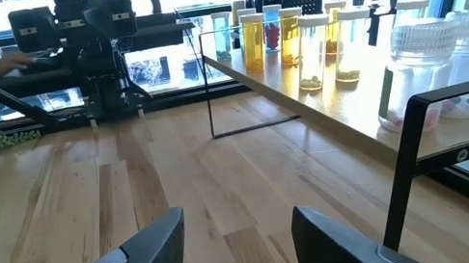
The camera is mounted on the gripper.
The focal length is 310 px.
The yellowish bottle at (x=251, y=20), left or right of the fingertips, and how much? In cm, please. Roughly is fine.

right 3 centimeters

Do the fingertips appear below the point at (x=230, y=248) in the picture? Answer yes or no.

no

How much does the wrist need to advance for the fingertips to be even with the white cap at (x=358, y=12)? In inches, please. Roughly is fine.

8 inches

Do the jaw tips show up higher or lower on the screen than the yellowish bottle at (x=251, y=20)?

lower

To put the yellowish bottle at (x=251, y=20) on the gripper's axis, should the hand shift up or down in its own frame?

up

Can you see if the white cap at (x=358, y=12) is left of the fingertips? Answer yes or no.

no

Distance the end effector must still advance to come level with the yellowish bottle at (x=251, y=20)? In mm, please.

274 millimeters

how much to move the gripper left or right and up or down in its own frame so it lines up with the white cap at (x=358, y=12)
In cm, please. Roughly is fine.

right 11 centimeters and up 9 centimeters

